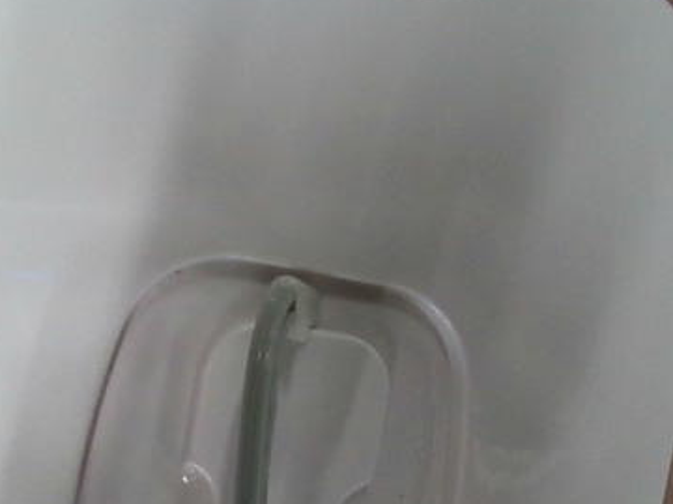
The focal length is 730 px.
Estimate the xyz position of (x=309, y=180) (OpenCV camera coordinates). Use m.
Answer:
(-0.008, -0.019, 0.200)

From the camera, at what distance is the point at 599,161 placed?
0.703ft

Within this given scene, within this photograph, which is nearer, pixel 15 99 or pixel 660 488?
pixel 15 99

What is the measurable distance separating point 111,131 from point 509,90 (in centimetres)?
10.9

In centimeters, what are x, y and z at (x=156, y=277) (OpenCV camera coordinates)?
(-4.8, 0.7, 19.0)

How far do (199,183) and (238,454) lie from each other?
72 millimetres

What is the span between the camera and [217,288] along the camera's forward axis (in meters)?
0.19

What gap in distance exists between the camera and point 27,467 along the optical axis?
0.17 metres

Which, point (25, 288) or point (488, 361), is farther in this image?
point (488, 361)

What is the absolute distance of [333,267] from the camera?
20.4cm

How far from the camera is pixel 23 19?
0.17m

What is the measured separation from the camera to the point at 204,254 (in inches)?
7.63

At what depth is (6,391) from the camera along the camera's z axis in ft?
0.57

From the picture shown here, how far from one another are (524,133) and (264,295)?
8.6 centimetres

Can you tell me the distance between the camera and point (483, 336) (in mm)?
211

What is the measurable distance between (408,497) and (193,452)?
0.210 ft
